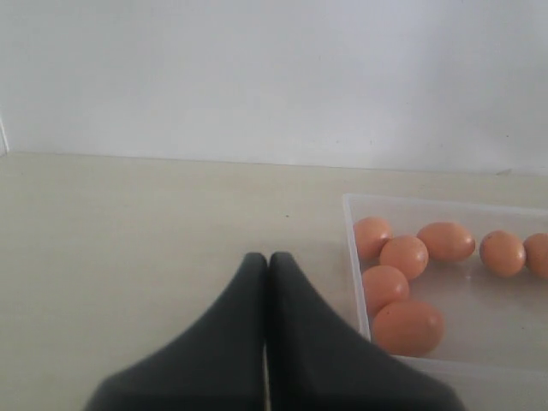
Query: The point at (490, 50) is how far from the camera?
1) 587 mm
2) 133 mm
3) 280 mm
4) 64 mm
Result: 1
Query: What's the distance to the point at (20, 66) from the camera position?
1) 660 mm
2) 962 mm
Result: 1
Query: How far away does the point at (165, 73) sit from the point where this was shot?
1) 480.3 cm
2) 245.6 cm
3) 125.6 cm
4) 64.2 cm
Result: 4
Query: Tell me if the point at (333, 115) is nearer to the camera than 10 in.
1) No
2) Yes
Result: 1
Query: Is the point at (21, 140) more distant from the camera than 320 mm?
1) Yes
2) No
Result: 1
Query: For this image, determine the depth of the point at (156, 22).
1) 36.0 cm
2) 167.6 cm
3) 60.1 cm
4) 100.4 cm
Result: 3
